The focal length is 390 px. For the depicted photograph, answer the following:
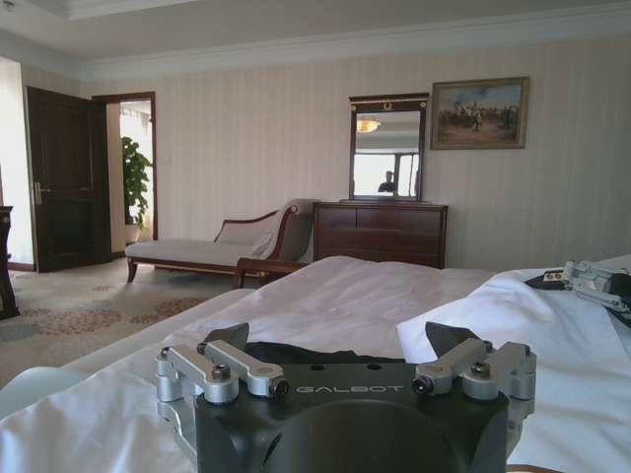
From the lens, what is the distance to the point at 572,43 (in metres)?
3.077

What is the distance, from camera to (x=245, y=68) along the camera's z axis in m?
3.913

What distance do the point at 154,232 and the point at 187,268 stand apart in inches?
46.01

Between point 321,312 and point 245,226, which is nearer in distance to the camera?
point 321,312

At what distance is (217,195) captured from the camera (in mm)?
4150

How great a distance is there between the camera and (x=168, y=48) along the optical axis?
398.7 cm

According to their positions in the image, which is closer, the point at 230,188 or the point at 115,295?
the point at 115,295

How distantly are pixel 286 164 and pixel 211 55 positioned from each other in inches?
54.92

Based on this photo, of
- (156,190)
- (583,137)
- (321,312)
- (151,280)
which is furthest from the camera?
(156,190)

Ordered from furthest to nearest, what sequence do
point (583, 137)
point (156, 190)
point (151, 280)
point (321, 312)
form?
point (156, 190) → point (151, 280) → point (583, 137) → point (321, 312)

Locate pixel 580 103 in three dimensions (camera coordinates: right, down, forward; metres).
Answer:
(2.114, -1.103, 3.105)

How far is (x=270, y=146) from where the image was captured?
154.43 inches

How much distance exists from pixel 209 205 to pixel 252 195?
52.4cm

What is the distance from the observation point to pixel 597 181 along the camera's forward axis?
3124 mm

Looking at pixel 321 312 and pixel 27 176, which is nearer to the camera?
pixel 321 312

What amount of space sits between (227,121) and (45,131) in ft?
6.174

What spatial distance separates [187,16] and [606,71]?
3.409 m

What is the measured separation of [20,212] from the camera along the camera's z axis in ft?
13.113

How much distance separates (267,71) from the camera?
12.632 feet

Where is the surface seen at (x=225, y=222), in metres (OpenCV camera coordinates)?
(-0.958, -0.199, 4.077)

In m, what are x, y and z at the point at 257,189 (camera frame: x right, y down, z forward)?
(-0.608, -0.530, 4.011)

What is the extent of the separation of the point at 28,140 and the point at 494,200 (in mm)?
4504

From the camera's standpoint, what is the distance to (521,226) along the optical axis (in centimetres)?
332.5
